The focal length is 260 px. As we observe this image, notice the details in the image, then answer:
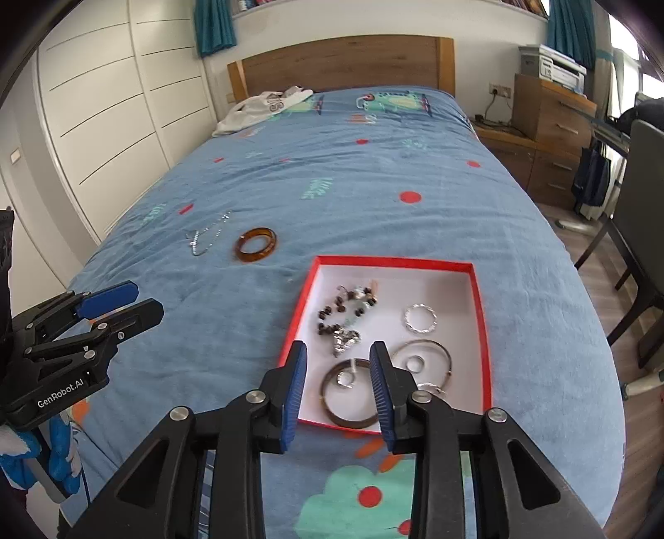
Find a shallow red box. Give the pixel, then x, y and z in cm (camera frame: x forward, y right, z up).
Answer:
(482, 315), at (24.3, 15.4, -3.5)

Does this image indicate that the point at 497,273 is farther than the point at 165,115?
No

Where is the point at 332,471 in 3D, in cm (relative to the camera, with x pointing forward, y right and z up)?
(19.4, -0.6, -17.8)

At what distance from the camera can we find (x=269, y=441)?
2.50 inches

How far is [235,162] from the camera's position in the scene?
75.3cm

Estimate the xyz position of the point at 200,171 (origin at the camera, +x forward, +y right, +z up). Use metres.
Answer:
(0.780, -0.508, 0.409)

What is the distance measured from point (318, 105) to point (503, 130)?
1.13 meters

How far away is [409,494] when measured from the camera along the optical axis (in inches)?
6.49

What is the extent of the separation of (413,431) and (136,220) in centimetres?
92.8

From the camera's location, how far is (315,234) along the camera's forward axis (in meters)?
0.42

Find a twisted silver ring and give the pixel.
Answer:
(420, 318)

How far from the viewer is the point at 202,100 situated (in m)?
1.43

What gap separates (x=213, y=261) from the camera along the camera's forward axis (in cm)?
40.9

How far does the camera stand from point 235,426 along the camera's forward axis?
0.06 m

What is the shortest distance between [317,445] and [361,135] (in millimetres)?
888

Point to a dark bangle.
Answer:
(349, 394)

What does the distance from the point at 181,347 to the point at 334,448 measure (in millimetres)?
248

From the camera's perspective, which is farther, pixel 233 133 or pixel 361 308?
pixel 233 133

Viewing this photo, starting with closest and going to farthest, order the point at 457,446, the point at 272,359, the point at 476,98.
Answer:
the point at 457,446, the point at 272,359, the point at 476,98

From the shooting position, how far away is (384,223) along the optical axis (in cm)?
42.0

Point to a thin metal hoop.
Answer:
(421, 357)

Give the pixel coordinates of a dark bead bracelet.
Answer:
(332,315)
